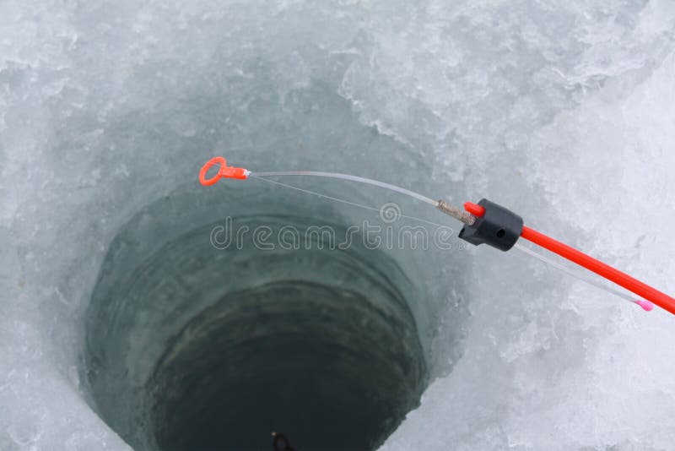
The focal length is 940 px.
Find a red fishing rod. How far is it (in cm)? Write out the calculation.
Pixel: (479, 230)
Edges: (206, 163), (672, 298)
Span in pixels = √((672 − 206)² + (298 − 163)²) = 485 px
True span ≈ 15.0 cm
Depth = focal length × true span ÷ span in pixels = 940 × 15.0 ÷ 485 = 29.1 cm
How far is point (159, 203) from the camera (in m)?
0.377
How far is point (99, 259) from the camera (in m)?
0.359
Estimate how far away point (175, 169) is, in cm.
36.7
